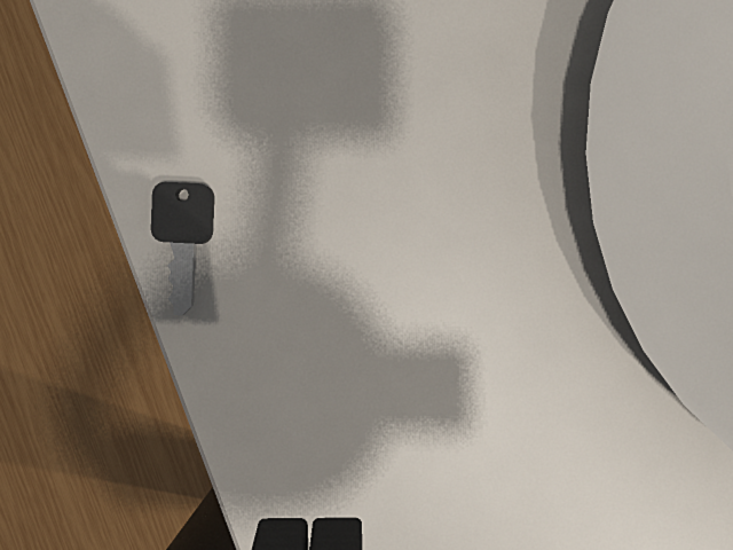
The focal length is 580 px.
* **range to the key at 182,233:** 18 cm
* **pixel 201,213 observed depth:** 18 cm
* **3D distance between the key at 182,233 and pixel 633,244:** 13 cm
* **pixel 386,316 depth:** 18 cm
